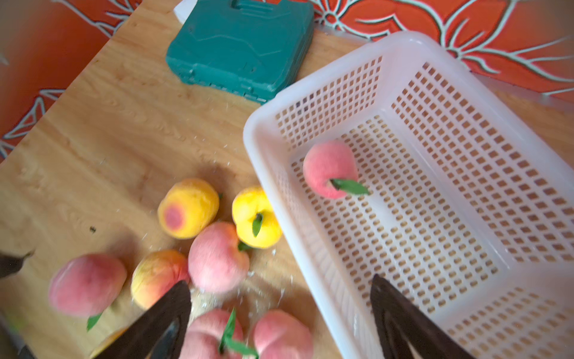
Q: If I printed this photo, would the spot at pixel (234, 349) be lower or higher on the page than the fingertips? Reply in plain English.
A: The spot at pixel (234, 349) is lower in the photo.
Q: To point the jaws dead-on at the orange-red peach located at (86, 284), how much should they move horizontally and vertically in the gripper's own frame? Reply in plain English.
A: The gripper should go 25.8 cm to the left and 15.1 cm down.
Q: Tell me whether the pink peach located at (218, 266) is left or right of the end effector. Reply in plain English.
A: My answer: left.
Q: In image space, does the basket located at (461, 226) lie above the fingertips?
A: Yes.
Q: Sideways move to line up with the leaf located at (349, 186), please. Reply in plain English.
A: Maybe 8.2 cm to the right.
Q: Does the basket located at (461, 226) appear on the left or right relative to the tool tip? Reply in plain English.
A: Right.
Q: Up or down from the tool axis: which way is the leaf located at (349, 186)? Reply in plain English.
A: To aim directly at the leaf located at (349, 186), the end effector must shift, in its own frame, down.
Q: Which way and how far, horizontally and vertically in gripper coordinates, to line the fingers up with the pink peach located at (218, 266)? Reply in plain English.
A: The alignment correction needed for the pink peach located at (218, 266) in the gripper's frame is 7.6 cm to the left and 10.9 cm down.
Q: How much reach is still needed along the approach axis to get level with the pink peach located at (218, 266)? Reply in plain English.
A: 10.6 cm or so.
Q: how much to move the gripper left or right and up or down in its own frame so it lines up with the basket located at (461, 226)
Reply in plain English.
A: The alignment correction needed for the basket located at (461, 226) in the end effector's frame is 24.6 cm to the right and 9.3 cm down.
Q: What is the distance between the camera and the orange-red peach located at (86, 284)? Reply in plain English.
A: Looks like 26.5 cm.
